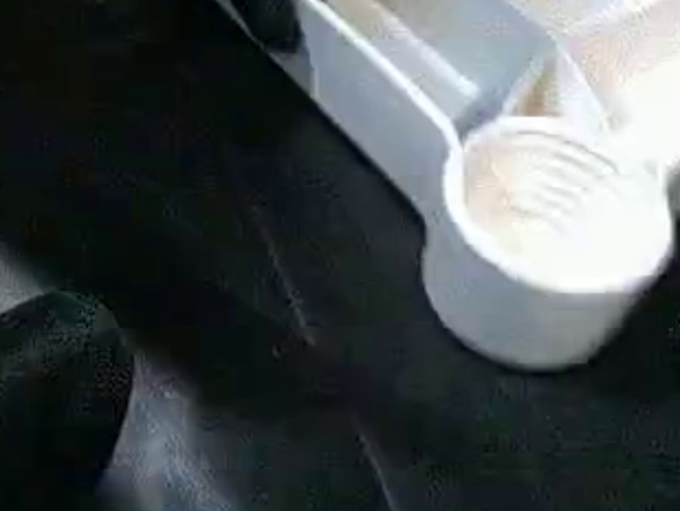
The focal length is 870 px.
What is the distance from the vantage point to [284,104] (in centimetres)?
31.6

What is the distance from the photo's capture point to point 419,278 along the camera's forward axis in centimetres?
27.4

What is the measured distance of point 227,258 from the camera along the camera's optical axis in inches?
10.77

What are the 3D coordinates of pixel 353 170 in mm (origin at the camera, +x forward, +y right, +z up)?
(300, 4, 29)

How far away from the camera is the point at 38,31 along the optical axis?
32.5 centimetres

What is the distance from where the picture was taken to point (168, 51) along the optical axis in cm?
32.6

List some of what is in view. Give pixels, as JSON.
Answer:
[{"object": "round socket", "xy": [551, 225]}]

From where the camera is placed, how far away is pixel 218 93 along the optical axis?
31.5 centimetres

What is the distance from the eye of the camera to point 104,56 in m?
0.32

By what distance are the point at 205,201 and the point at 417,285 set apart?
74 millimetres

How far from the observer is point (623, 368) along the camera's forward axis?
261 millimetres

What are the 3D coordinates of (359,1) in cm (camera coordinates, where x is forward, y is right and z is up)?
(33.5, 0.7, 9.8)
